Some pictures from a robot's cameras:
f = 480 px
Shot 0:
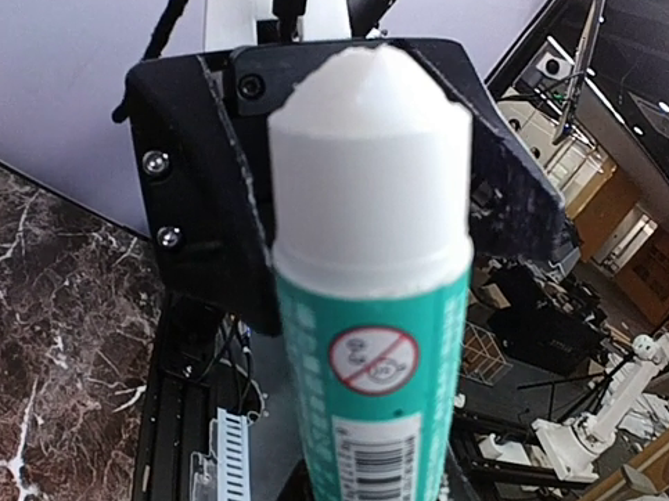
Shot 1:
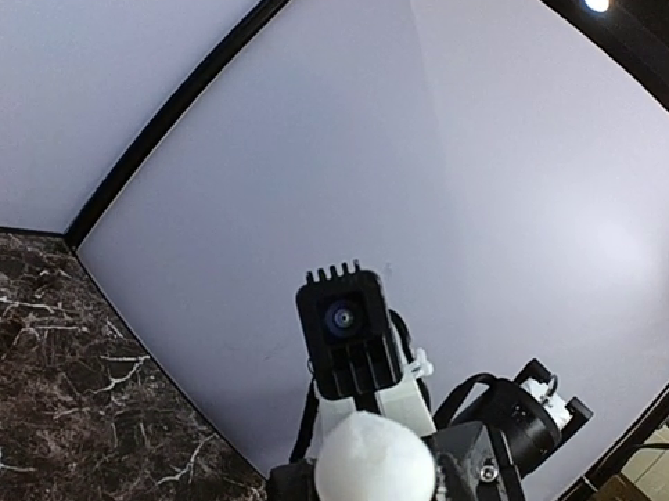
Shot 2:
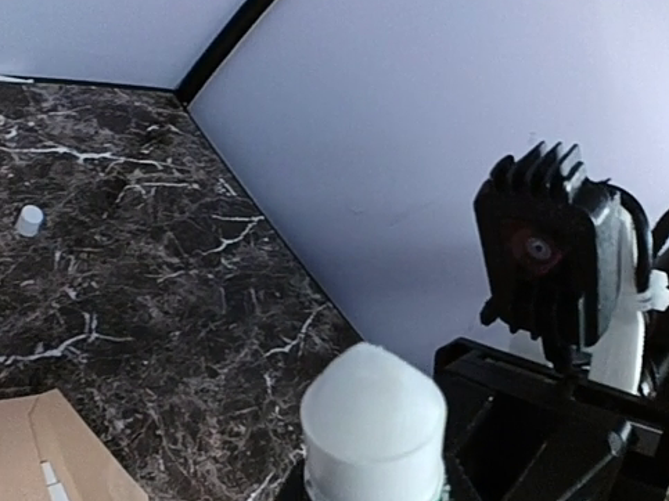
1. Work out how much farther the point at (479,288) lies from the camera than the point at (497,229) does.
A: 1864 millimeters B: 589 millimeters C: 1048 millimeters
B
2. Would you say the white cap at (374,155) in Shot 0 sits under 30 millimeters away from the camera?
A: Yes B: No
B
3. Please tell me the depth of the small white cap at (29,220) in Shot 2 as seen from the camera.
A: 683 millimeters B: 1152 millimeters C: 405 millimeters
C
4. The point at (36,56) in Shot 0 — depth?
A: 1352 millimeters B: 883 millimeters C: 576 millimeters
C
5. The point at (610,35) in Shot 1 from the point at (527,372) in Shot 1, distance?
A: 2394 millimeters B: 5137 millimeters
A
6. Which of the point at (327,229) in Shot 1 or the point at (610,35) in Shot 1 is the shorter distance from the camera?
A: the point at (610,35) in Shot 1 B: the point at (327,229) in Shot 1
B
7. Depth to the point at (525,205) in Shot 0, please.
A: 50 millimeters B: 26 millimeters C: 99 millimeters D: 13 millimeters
C
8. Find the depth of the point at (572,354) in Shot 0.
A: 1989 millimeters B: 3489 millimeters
B
